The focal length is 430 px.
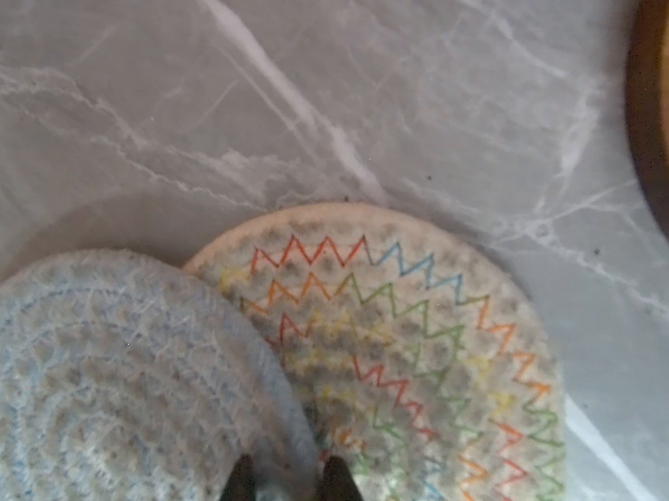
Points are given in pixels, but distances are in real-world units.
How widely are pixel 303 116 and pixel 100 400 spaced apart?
0.252 feet

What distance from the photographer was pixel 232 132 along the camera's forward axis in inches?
3.94

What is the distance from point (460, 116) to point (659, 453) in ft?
0.270

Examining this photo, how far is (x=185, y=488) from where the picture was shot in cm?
9.4

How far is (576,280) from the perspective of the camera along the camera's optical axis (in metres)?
0.099

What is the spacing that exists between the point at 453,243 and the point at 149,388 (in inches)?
2.86

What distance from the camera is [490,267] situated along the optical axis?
9.4 cm

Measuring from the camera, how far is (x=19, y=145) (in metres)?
0.105

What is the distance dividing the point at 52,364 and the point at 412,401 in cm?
8.3

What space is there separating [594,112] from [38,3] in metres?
0.132

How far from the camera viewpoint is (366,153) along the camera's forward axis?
0.098 m

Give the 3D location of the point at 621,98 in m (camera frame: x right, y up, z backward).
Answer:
(0.058, 0.029, -0.093)

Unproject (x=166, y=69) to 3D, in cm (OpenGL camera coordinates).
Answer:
(-4.1, 4.1, -9.9)

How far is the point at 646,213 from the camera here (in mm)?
96

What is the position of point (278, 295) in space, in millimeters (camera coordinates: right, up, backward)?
(-14, -10, -98)

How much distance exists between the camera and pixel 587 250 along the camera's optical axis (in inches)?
3.84

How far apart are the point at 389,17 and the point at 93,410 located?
10.6 cm

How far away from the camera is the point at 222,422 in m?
0.091
